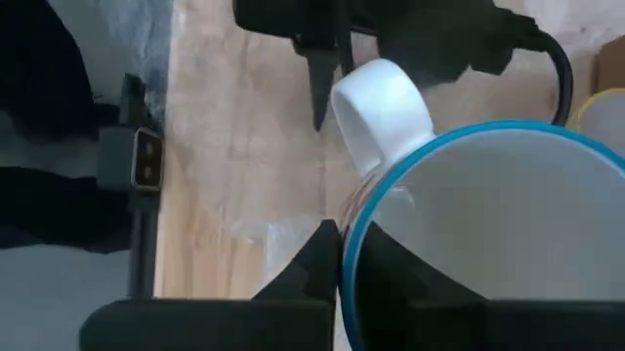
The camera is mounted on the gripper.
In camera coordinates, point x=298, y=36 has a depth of 213 mm.
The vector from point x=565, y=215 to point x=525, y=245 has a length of 17 mm.
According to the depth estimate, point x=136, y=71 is 292 mm from the camera.
